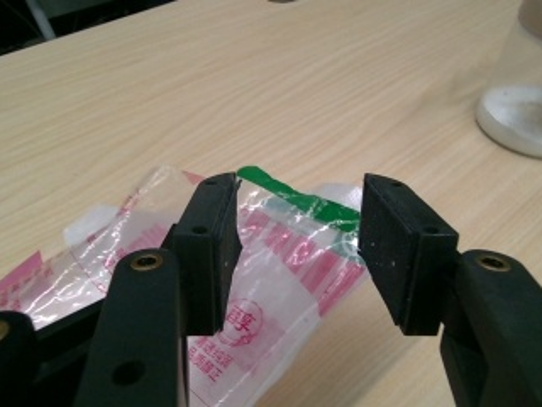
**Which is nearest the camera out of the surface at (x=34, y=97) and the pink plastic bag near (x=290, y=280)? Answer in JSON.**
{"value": "pink plastic bag near (x=290, y=280)"}

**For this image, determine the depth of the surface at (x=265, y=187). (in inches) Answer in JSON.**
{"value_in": 7}

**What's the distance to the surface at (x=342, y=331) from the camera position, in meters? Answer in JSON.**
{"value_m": 0.18}

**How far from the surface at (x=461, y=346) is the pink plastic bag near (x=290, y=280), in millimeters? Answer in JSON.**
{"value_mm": 88}

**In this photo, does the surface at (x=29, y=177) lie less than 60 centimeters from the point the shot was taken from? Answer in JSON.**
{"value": true}

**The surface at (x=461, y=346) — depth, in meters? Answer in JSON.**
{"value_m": 0.07}

